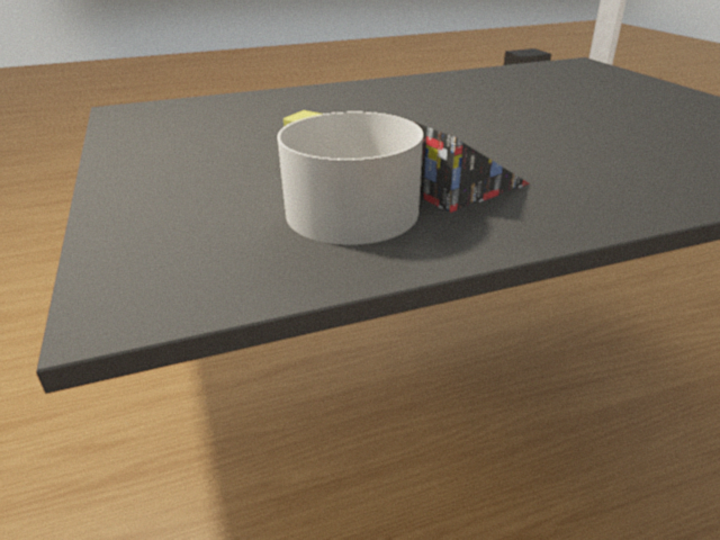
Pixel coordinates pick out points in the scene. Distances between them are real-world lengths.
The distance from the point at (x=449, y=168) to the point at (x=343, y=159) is 16.6 centimetres.
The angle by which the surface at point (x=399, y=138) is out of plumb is 0°.
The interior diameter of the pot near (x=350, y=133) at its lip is 17.5 centimetres.
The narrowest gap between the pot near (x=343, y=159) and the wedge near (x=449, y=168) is 1.4 centimetres.
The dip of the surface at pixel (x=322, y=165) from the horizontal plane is 90°.
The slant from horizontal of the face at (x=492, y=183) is 90°.
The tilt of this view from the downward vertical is 58°.
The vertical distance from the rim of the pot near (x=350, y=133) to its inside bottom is 10.2 centimetres.
